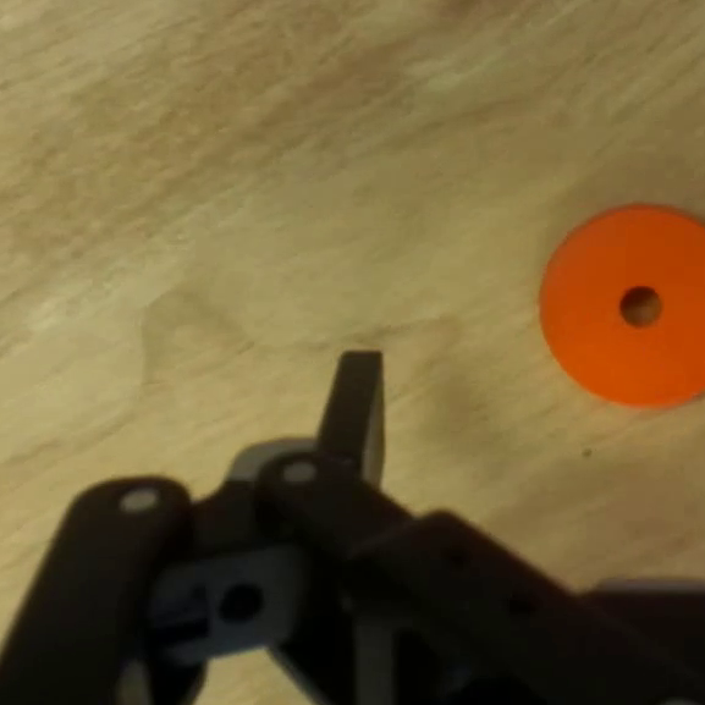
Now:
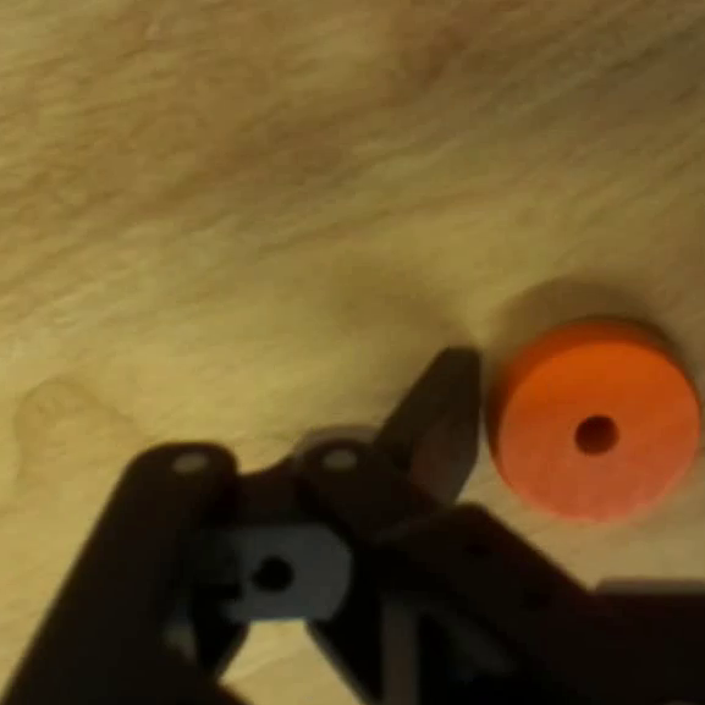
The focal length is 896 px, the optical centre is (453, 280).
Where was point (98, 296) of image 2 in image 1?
[209, 213]
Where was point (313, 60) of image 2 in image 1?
[372, 1]
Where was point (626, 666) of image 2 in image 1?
on the gripper
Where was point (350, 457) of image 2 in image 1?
on the gripper
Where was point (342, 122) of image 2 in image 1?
[398, 49]
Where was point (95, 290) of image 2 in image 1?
[208, 208]
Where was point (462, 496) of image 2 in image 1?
on the gripper
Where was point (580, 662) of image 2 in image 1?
on the gripper
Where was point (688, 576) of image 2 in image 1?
out of view
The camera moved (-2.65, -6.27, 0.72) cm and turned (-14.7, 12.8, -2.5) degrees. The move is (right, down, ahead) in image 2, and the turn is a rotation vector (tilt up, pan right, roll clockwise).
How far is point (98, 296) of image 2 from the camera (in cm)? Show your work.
Match in image 1: (209, 213)
Lens distortion: small
With the camera's turn undone = (209, 213) rotated by (14.7, -12.8, 2.5) degrees = (-39, -65)
Parallax in y = -65 − 296 = -361 px
Pixels from centre = -65 − 280 = -345 px
Depth = (focal length × move down − pixels from centre × move ahead) ÷ parallax = (896 × (-6.27) − (-345) × 0.72) ÷ (-361) = (-5617.92 − (-248.4)) ÷ (-361) = -5369.52 ÷ (-361) = 14.9 cm
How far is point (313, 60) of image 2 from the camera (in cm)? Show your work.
Match in image 1: (372, 1)
Lens distortion: small
With the camera's turn undone = (372, 1) rotated by (14.7, -12.8, 2.5) degrees = (157, -312)
Parallax in y = -312 − 60 = -372 px
Pixels from centre = -312 − 280 = -592 px
Depth = (focal length × move down − pixels from centre × move ahead) ÷ parallax = (896 × (-6.27) − (-592) × 0.72) ÷ (-372) = (-5617.92 − (-426.24)) ÷ (-372) = -5191.68 ÷ (-372) = 14.0 cm
